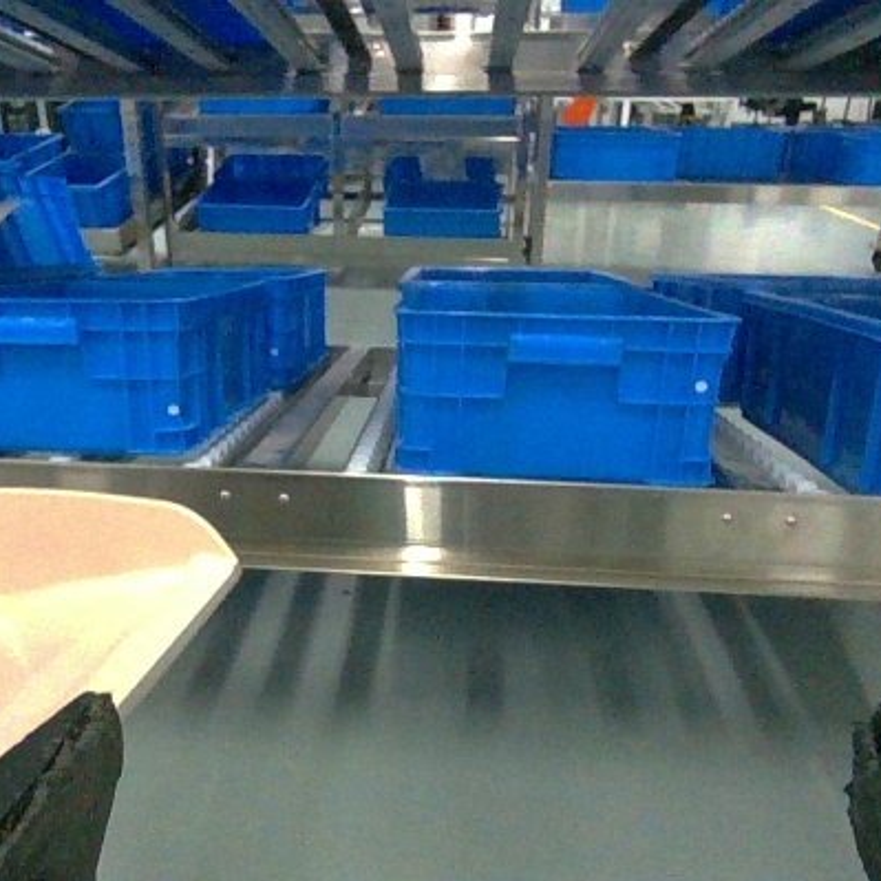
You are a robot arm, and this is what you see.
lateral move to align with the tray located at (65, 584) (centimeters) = 15 left
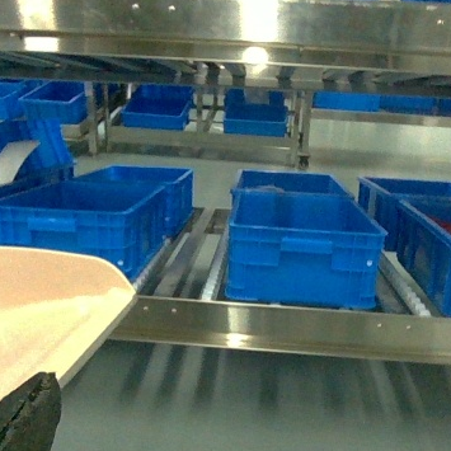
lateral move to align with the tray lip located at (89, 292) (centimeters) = 13 left
